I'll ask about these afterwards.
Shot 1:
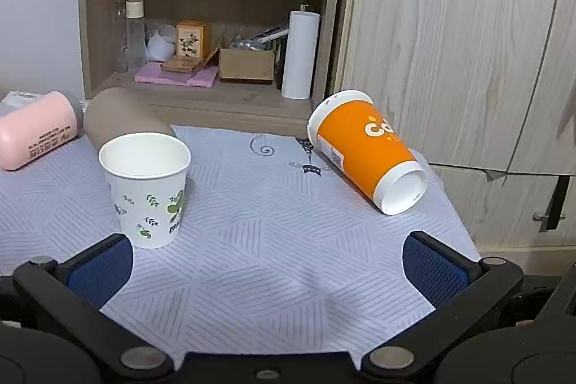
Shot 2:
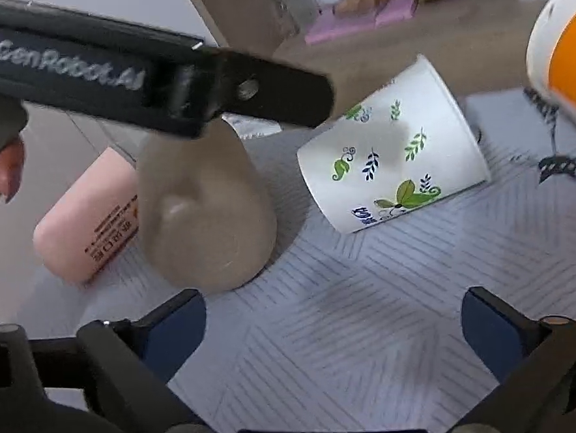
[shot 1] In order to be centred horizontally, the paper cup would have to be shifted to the right.
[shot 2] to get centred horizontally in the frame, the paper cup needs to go left.
